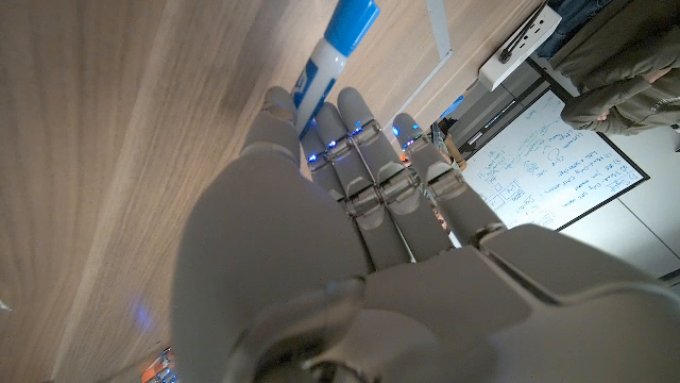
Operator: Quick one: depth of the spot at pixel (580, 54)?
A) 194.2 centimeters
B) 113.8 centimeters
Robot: B
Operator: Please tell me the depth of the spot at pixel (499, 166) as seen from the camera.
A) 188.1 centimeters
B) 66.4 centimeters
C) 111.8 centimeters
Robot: A
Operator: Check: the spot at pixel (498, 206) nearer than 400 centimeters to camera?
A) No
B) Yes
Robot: B
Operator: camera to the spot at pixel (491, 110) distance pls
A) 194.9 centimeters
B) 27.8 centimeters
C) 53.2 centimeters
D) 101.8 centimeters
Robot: A
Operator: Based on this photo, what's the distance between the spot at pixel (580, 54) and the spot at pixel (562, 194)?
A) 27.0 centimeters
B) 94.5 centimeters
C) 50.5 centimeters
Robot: B
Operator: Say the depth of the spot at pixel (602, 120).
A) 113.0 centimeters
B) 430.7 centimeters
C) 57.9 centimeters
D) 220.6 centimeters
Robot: A
